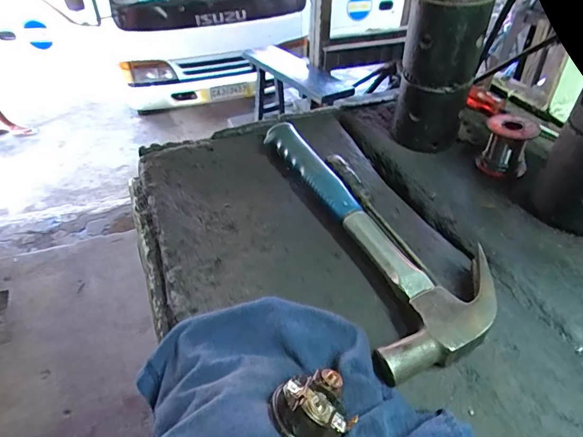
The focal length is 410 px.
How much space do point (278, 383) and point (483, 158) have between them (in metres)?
0.363

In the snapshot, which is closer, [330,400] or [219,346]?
[330,400]

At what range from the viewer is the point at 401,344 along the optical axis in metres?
0.294

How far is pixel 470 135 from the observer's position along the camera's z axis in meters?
0.530

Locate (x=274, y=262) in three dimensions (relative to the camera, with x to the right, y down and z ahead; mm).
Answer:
(-16, 42, 394)

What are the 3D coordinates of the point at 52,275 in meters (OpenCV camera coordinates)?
(-0.887, 0.211, 1.524)

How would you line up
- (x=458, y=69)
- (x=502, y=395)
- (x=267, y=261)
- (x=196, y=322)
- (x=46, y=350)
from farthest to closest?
1. (x=46, y=350)
2. (x=458, y=69)
3. (x=267, y=261)
4. (x=196, y=322)
5. (x=502, y=395)

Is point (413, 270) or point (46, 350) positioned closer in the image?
point (413, 270)

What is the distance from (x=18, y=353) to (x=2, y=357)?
0.141 ft

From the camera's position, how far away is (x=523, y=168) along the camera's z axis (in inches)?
18.37

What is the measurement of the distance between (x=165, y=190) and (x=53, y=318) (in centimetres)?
117.3

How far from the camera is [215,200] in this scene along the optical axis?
0.463 metres

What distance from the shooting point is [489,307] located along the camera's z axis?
0.994 ft

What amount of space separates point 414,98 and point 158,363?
383mm

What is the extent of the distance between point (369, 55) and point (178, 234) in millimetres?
2342

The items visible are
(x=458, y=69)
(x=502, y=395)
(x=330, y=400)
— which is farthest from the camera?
(x=458, y=69)

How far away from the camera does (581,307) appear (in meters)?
0.330

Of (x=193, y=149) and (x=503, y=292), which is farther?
(x=193, y=149)

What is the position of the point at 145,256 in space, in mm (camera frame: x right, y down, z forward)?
(-152, 39, 428)

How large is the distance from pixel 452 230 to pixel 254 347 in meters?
0.240

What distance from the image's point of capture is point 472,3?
39.0cm

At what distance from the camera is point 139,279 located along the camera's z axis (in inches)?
57.17

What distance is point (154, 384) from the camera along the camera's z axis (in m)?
0.328
